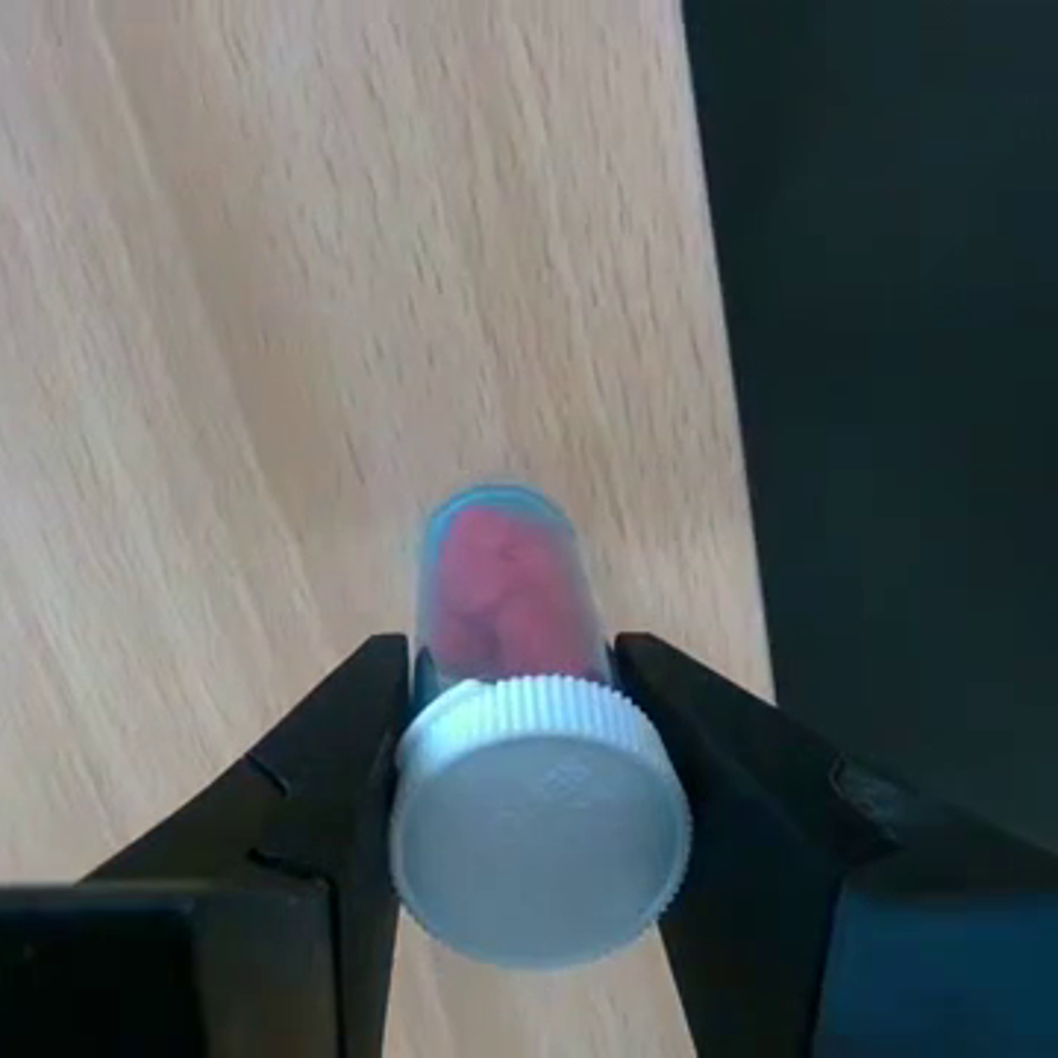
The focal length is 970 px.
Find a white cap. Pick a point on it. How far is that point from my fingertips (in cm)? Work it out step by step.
Where the fingertips would meet: pixel (539, 697), depth ≈ 10.9 cm
White cap: pixel (545, 812), depth ≈ 7.9 cm
Ahead = object depth - fingertip depth = 7.9 - 10.9 = -3.0 cm
Right of the fingertips ≈ -0.2 cm
Down from the fingertips ≈ 0.5 cm
Distance = √(ahead² + right² + down²) = √((-3.0)² + (-0.2)² + 0.5²) = 3.0 cm
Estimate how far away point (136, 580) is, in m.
0.143
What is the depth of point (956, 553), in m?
0.188
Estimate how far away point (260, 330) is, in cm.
12.9
